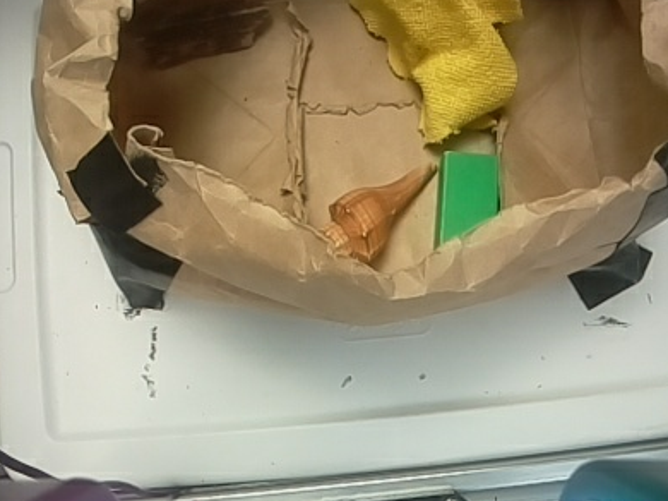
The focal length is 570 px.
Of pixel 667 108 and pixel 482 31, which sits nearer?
pixel 667 108

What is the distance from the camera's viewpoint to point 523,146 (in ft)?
1.01

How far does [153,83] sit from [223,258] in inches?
7.13

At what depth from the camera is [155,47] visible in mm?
314

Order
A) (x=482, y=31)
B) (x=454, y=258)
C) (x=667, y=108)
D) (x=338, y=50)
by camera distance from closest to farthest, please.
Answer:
1. (x=454, y=258)
2. (x=667, y=108)
3. (x=482, y=31)
4. (x=338, y=50)

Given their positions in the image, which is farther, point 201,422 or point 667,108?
point 201,422

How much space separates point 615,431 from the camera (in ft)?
0.91

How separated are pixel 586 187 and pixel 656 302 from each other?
7.1 cm

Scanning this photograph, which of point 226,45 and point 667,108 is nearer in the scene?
point 667,108

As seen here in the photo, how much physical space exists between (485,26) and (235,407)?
0.22 m

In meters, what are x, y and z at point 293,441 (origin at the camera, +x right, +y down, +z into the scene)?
(-0.020, 0.097, 0.280)

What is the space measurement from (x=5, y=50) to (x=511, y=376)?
34.1 cm

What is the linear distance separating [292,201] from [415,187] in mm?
65

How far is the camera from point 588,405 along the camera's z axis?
0.921ft

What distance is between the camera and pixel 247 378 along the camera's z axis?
11.30 inches

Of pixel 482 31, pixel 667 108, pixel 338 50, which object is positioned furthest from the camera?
pixel 338 50

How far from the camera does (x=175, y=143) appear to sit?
12.33 inches

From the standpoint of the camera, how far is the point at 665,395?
0.28 metres

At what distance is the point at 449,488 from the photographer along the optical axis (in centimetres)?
27.3

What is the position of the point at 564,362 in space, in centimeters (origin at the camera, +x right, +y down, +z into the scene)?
(11.9, 5.7, 28.6)

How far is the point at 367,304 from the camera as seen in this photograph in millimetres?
181

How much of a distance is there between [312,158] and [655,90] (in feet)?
0.54

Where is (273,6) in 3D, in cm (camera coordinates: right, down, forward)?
(-3.3, -13.4, 32.2)
